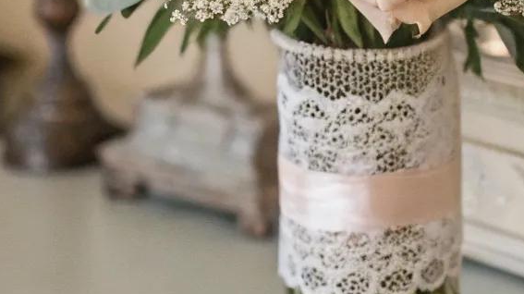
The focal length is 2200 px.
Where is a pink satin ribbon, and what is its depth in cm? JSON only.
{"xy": [368, 197], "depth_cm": 104.1}
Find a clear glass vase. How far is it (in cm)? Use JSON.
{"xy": [371, 221], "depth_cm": 104.2}
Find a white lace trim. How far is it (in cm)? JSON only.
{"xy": [368, 142], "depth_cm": 103.7}
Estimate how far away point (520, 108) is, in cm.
120.3
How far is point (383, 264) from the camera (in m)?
1.05
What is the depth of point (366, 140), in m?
1.04
